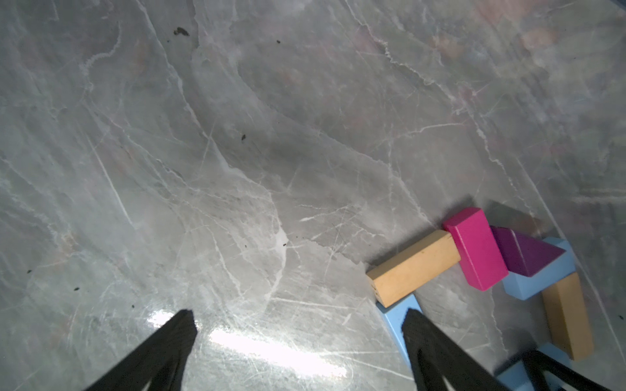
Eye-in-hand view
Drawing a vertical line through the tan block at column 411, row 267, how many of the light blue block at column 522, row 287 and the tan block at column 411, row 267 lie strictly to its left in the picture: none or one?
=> None
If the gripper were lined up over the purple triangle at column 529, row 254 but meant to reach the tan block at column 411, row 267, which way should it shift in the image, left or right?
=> Left
